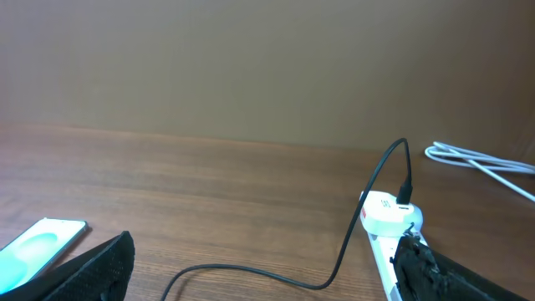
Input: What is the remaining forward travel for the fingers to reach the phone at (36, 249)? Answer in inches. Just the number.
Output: 6.5
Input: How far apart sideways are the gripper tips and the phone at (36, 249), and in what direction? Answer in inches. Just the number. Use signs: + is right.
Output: -10.6
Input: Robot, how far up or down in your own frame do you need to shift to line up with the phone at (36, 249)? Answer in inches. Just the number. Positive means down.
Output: 6.6
